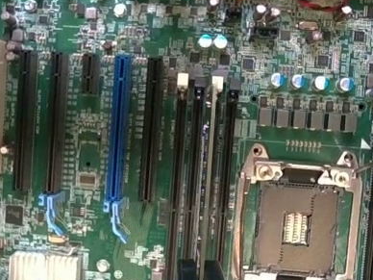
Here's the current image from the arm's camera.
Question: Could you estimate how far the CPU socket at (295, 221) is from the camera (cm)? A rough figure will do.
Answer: 24 centimeters.

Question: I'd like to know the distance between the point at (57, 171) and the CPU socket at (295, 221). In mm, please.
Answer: 155 millimeters.

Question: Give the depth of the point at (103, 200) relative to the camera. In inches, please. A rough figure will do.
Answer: 10 inches.

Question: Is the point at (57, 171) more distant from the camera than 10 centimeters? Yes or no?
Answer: Yes.

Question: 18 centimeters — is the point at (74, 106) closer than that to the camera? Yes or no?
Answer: No.

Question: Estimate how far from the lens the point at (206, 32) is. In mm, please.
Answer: 239 millimeters.

